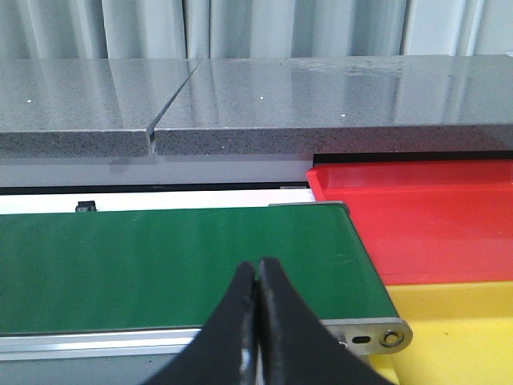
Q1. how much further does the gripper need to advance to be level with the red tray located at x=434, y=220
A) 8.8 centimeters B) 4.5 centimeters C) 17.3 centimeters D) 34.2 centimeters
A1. D

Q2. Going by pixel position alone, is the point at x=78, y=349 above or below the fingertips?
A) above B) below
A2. B

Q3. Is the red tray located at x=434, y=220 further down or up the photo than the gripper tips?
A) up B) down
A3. A

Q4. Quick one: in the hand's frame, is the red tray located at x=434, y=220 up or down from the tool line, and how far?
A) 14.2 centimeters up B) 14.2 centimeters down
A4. B

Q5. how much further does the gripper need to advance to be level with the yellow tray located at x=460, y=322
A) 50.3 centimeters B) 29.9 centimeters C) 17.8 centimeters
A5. C

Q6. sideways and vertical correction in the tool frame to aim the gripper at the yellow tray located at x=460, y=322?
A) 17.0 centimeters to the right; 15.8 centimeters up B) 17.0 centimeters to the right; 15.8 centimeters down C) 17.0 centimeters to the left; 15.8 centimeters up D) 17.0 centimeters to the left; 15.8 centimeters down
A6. B

